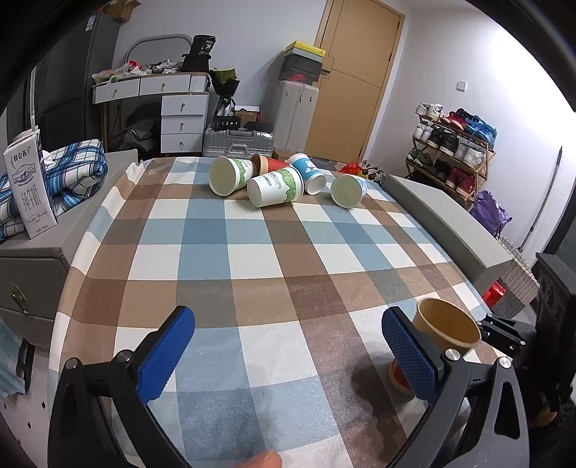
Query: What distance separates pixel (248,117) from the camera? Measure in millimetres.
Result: about 1395 mm
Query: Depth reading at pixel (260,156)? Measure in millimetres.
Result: about 405 mm
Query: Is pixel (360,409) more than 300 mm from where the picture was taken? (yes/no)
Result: no
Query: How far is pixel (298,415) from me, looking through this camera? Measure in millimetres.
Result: about 147 mm
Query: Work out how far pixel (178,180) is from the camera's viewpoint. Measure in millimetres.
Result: about 409 mm
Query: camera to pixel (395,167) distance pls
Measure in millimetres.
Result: about 2021 mm
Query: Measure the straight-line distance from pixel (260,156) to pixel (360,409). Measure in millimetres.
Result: about 427 mm
